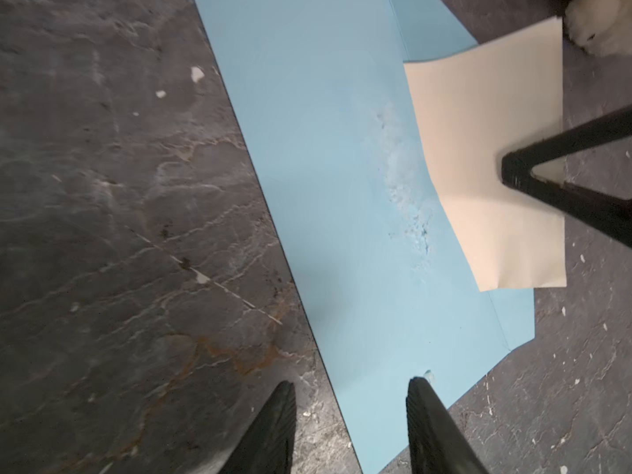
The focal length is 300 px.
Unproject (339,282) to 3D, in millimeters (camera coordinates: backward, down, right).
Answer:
(-139, 20, 12)

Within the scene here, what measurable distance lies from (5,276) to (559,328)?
0.289m

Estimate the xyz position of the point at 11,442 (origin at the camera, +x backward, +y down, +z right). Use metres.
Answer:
(-0.099, 0.056, -0.087)

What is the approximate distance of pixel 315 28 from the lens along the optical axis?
5.91 inches

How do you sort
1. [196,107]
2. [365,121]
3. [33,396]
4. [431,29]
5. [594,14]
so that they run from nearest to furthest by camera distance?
[33,396] → [196,107] → [365,121] → [431,29] → [594,14]

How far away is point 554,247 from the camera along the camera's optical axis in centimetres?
15.0

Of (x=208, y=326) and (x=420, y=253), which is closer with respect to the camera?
(x=208, y=326)

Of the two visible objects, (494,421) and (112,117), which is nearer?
(112,117)

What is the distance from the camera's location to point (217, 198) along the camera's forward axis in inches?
4.94

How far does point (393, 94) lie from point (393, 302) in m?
0.108

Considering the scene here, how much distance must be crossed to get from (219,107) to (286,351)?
0.100 m

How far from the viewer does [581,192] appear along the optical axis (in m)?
0.136

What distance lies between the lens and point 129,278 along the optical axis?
0.113 meters

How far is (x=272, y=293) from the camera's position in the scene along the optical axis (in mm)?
128

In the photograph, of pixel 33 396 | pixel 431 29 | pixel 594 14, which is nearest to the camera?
pixel 33 396

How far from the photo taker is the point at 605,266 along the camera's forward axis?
8.88 inches

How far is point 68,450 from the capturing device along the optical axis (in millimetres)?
103

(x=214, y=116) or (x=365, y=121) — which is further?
(x=365, y=121)

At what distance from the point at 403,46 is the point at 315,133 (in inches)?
3.28

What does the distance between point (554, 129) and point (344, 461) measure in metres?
0.179

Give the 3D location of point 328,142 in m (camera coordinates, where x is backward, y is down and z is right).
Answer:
(-0.145, -0.043, 0.007)

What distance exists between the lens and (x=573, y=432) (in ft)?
0.612

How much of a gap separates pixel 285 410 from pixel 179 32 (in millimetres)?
139
